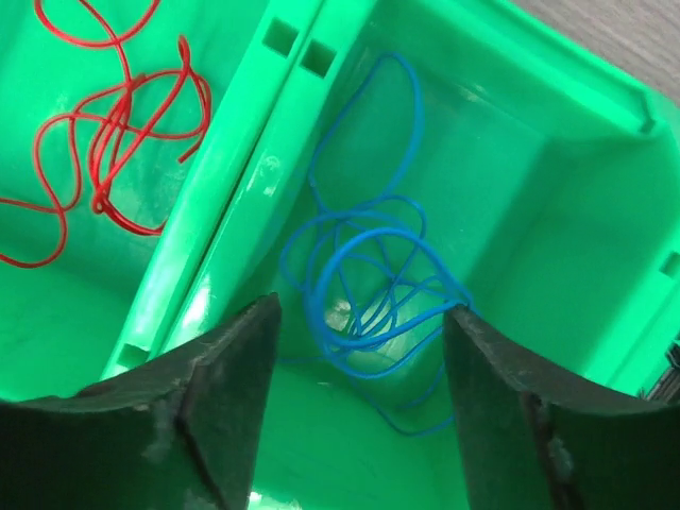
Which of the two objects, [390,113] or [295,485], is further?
[390,113]

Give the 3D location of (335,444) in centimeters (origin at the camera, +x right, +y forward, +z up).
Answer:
(-0.2, 16.7, -6.9)

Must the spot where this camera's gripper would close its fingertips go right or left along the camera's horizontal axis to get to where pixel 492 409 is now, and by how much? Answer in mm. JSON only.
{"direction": "right", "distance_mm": 24}

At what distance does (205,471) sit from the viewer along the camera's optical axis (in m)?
0.086

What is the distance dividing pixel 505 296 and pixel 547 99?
7.9cm

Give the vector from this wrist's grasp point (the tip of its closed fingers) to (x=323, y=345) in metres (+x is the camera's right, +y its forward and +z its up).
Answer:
(-0.013, 0.055, -0.023)

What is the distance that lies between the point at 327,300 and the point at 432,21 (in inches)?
4.56

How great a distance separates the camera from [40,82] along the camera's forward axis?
0.180 metres

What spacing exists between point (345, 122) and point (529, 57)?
7.3 centimetres

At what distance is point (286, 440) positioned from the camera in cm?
15.7

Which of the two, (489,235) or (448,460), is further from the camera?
(489,235)

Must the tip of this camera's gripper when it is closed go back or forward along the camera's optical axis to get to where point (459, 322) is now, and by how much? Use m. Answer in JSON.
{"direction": "back", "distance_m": 0.028}

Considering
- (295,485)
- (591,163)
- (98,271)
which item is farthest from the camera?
(98,271)

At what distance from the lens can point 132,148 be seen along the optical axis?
183mm

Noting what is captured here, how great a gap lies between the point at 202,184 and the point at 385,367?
0.128 meters

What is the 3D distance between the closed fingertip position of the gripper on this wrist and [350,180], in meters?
0.064

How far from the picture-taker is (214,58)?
0.179 m

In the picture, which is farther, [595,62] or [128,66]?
[128,66]

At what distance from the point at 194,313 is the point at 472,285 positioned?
0.414 feet

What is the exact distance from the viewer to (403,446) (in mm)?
186

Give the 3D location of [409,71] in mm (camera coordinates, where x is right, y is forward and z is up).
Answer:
(28, 179, 72)

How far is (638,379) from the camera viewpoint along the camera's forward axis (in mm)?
132

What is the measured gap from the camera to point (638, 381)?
0.433 ft

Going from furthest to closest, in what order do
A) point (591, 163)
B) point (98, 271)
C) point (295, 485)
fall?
point (98, 271)
point (591, 163)
point (295, 485)

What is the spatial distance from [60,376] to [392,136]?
5.62 inches

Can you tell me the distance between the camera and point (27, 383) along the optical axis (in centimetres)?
13.3

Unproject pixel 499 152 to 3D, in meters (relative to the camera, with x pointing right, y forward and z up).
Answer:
(0.067, 0.190, 0.043)
